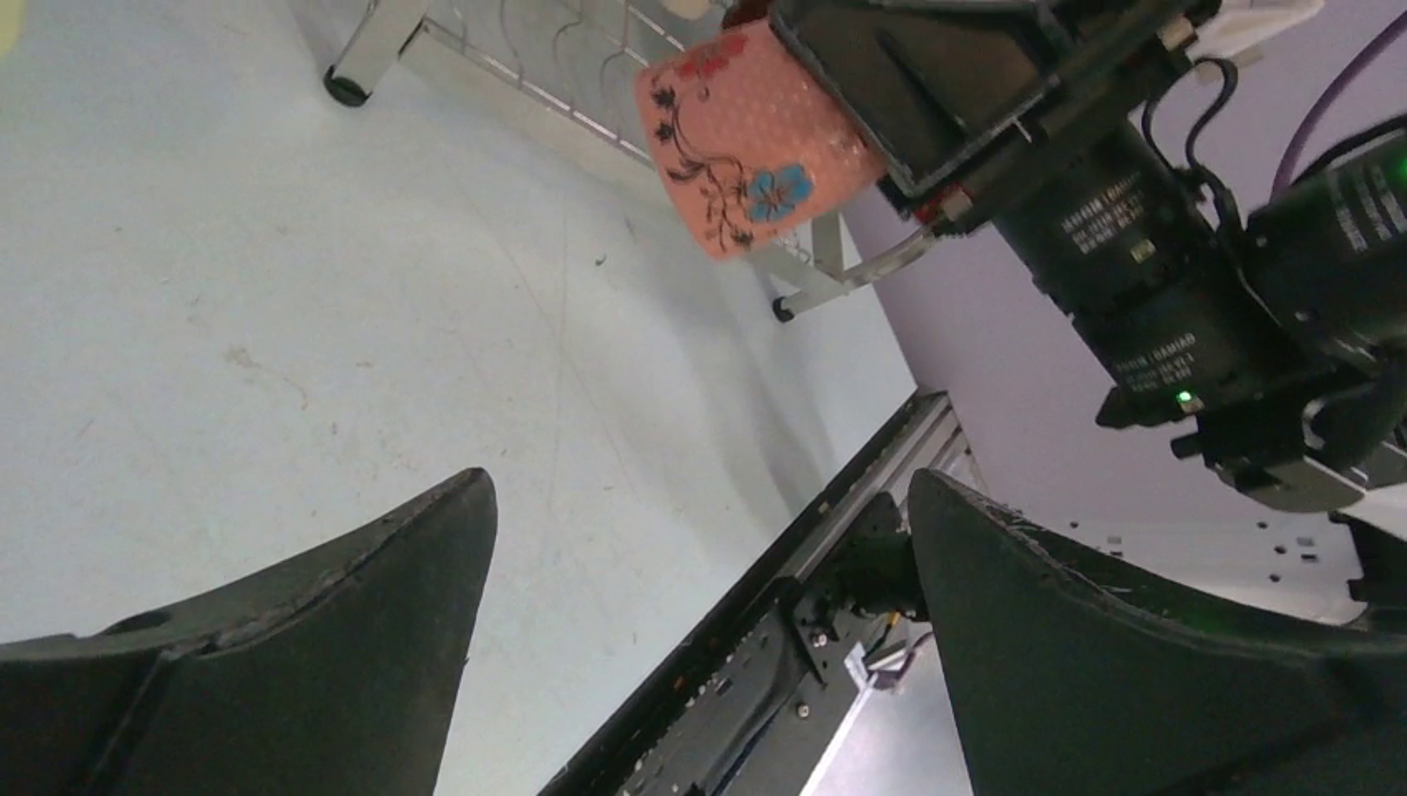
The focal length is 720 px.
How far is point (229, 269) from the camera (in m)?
0.332
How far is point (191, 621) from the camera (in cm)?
7.5
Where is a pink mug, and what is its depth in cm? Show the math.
Location: (764, 158)
Edge pixels: (661, 177), (827, 96)
Span in pixels = √((827 - 661)² + (177 - 96)²) = 185 px
True span ≈ 6.3 cm
Distance from the camera = focal length · true span / span in pixels = 720 · 6.3 / 185 = 24.5 cm
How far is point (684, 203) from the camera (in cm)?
25.8
